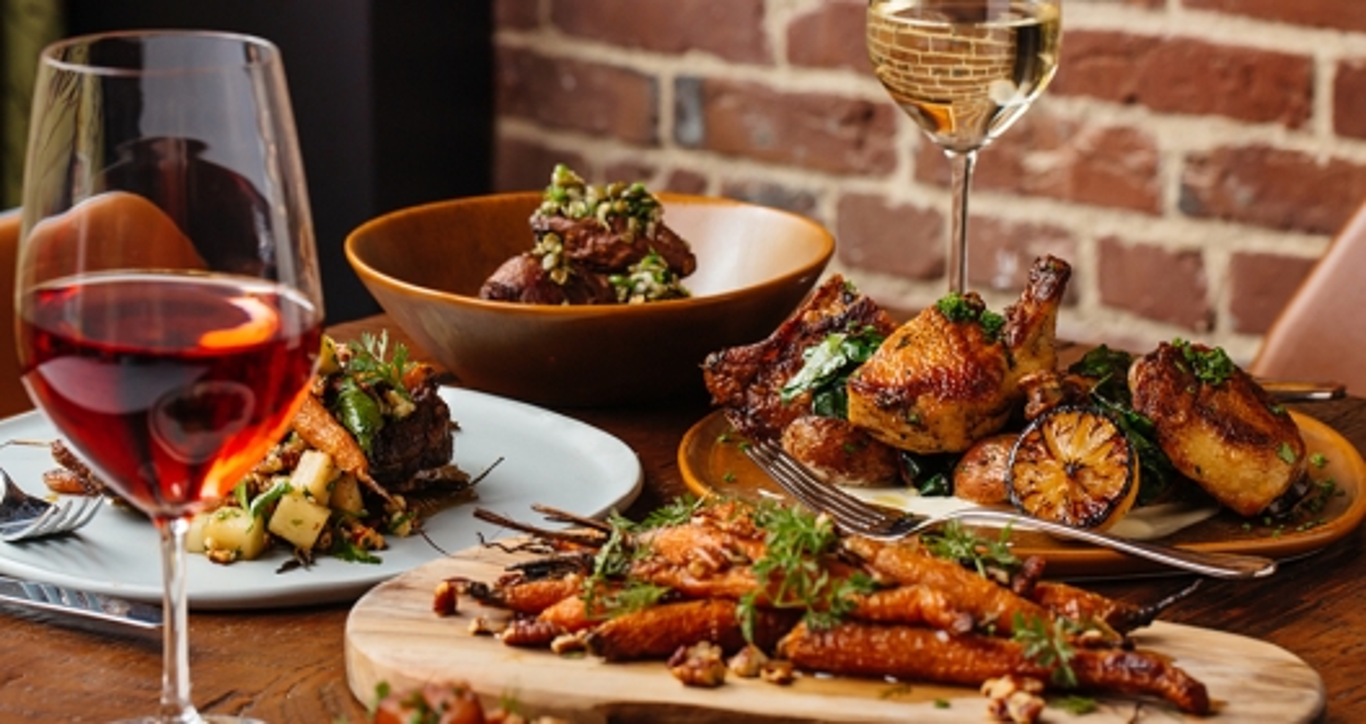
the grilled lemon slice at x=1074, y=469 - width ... 0.048m
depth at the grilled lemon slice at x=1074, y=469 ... 1.126m
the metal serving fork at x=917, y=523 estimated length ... 0.204m
